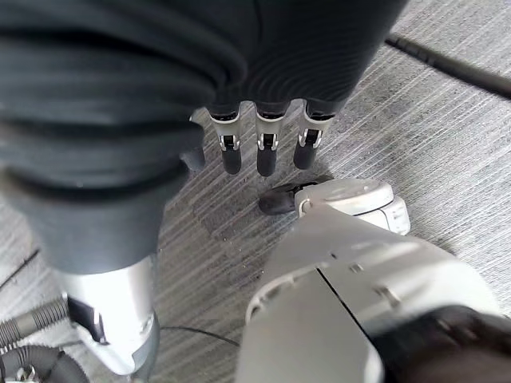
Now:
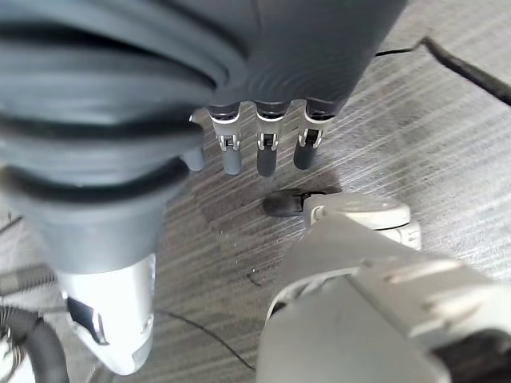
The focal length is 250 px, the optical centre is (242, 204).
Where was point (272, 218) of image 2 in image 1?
[271, 217]
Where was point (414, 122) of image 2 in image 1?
[391, 96]
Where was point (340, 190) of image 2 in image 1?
[332, 177]
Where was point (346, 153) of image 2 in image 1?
[330, 140]
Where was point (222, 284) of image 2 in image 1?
[235, 290]
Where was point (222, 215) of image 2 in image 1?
[222, 223]
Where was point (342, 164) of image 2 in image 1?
[328, 152]
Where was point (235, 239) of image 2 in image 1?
[239, 244]
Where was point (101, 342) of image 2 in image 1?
on the gripper
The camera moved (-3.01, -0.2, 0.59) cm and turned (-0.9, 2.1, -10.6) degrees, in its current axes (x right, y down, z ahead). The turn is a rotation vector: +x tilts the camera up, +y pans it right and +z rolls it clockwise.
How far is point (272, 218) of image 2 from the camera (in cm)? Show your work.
In image 1: (271, 217)
Lens distortion: small
With the camera's turn undone = (271, 217) rotated by (0.9, -2.1, 10.6) degrees = (259, 217)
Shift in x = 259 - 272 = -13 px
Pixels from centre = 259 - 242 = 17 px
Depth = (focal length * move right - pixels from centre * move ahead) / shift = (250 * (-3.01) - 17 * 0.59) / (-13) = (-752.5 - 10.03) / (-13) = -762.53 / (-13) = 58.7 cm
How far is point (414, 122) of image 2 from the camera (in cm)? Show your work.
In image 1: (391, 96)
Lens distortion: small
With the camera's turn undone = (391, 96) rotated by (0.9, -2.1, 10.6) degrees = (397, 122)
Shift in x = 397 - 414 = -17 px
Pixels from centre = 397 - 242 = 155 px
Depth = (focal length * move right - pixels from centre * move ahead) / shift = (250 * (-3.01) - 155 * 0.59) / (-17) = (-752.5 - 91.45) / (-17) = -843.95 / (-17) = 49.6 cm
